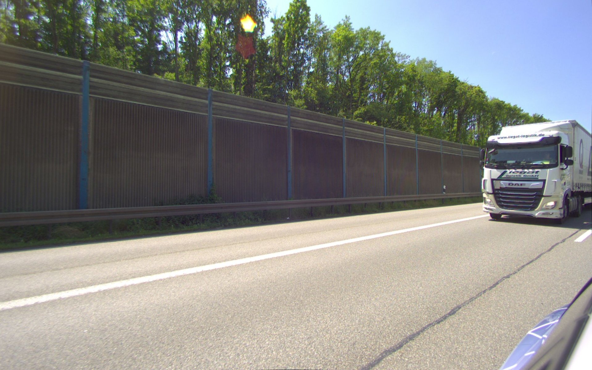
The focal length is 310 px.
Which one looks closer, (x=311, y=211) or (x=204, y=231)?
(x=204, y=231)

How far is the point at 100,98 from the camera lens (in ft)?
31.2

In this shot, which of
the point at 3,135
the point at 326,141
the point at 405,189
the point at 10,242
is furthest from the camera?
the point at 405,189

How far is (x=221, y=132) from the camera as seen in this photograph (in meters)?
12.1

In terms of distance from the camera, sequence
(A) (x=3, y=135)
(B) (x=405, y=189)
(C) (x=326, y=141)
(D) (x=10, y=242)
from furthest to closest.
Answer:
(B) (x=405, y=189) > (C) (x=326, y=141) > (A) (x=3, y=135) > (D) (x=10, y=242)

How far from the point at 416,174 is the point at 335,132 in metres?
8.50

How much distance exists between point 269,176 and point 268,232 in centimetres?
466

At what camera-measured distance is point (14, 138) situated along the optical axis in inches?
321

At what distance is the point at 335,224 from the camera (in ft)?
34.9

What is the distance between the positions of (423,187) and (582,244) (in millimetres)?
15089

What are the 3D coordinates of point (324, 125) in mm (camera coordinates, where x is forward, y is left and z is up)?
(16042, -1692, 2817)

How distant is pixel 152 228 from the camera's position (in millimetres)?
9549

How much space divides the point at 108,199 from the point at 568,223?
16082 millimetres

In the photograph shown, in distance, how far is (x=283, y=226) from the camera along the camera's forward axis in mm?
10237

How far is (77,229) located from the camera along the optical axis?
27.3 feet

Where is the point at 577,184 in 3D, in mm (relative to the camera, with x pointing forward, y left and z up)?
(12512, -11645, -107)

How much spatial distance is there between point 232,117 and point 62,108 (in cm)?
563

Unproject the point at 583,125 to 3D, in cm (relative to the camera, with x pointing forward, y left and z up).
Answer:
(1333, -1270, 234)

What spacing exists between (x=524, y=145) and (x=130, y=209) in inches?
547

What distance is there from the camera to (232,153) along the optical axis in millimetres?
12407

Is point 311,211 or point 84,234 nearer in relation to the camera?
point 84,234

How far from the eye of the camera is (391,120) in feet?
236

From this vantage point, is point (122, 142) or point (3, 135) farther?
point (122, 142)
